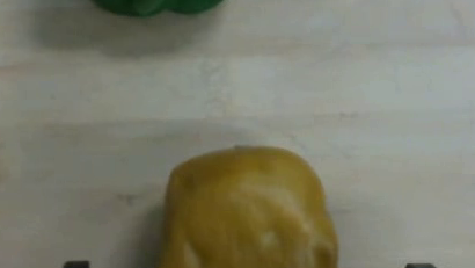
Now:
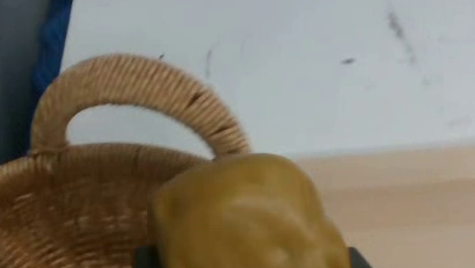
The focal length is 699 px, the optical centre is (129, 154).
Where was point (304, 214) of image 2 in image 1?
moved
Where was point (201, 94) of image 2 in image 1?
out of view
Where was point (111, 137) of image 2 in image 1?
out of view
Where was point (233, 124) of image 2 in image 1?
out of view
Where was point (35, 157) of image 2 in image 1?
out of view
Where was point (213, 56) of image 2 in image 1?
out of view
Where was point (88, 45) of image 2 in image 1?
out of view
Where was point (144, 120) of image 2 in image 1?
out of view
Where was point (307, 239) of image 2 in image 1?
moved
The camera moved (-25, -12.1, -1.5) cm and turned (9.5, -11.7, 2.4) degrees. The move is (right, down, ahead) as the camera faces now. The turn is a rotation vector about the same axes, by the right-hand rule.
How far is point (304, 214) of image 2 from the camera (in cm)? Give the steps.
Match in image 1: it moved, so can't triangulate
Depth by eye ≈ 16.0 cm
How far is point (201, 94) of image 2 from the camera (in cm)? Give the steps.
Match in image 1: out of view, so can't triangulate
Depth by eye ≈ 28.7 cm
